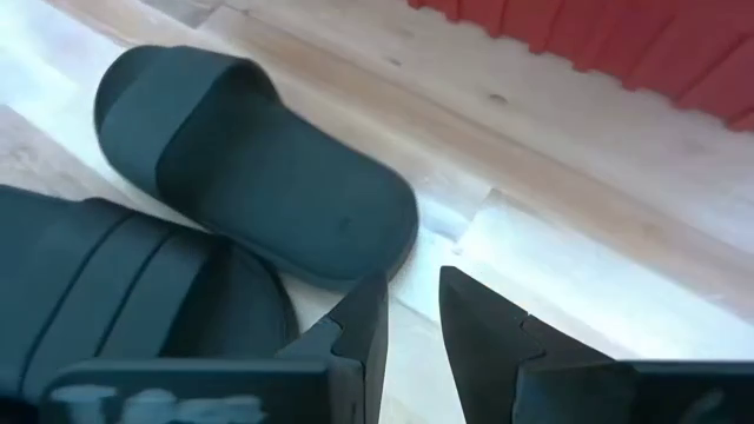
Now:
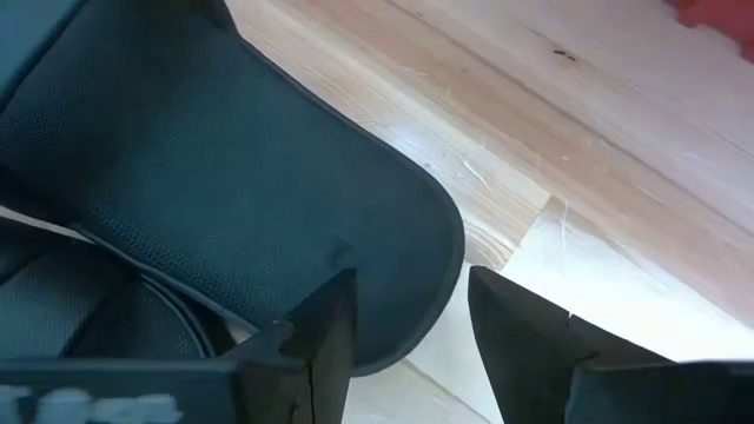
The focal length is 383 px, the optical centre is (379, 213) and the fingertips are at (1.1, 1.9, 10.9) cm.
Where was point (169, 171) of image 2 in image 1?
[243, 186]
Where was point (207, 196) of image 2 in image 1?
[267, 200]
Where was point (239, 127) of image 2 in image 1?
[286, 159]
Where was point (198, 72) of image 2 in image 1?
[260, 128]
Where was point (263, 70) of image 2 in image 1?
[299, 123]
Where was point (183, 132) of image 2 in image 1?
[251, 163]
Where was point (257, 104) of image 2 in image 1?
[297, 145]
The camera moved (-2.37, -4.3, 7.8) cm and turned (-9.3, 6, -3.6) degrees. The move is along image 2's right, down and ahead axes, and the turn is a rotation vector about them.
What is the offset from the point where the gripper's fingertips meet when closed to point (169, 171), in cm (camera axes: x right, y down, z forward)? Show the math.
In image 1: (243, 186)
Lens distortion: small
Corrected for the turn = (243, 186) rotated by (9.3, -6, 3.6) degrees = (195, 109)
Shift in y = 109 − 171 = -62 px
Pixels from centre = 109 − 213 = -104 px
Depth = (focal length × move down − pixels from centre × move ahead) ÷ shift = (383 × (-4.3) − (-104) × 7.8) ÷ (-62) = (-1646.9 − (-811.2)) ÷ (-62) = -835.7 ÷ (-62) = 13.5 cm
Right of the camera = (x − centre x) × depth ÷ focal length = (169 − 379) × 13.5 ÷ 383 = -7.4 cm
Down from the camera = (y − centre y) × depth ÷ focal length = (171 − 213) × 13.5 ÷ 383 = -1.5 cm
From the fingertips = (right, down, depth) − fingertips = (-7.4, -1.5, 13.5) − (1.1, 1.9, 10.9) = (-8.5, -3.4, 2.6) cm
If I closed now, would that point be between the fingertips? no
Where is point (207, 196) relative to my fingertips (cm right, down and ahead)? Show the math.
In image 1: (267, 200)
Lens distortion: small
Corrected for the turn = (267, 200) rotated by (9.3, -6, 3.6) degrees = (222, 126)
Shift in y = 126 − 196 = -70 px
Pixels from centre = 126 − 213 = -87 px
Depth = (focal length × move down − pixels from centre × move ahead) ÷ shift = (383 × (-4.3) − (-87) × 7.8) ÷ (-70) = (-1646.9 − (-678.6)) ÷ (-70) = -968.3 ÷ (-70) = 13.8 cm
Right of the camera = (x − centre x) × depth ÷ focal length = (207 − 379) × 13.8 ÷ 383 = -6.2 cm
Down from the camera = (y − centre y) × depth ÷ focal length = (196 − 213) × 13.8 ÷ 383 = -0.6 cm
From the fingertips = (right, down, depth) − fingertips = (-6.2, -0.6, 13.8) − (1.1, 1.9, 10.9) = (-7.3, -2.5, 2.9) cm
If I closed now, would that point be between the fingertips? no
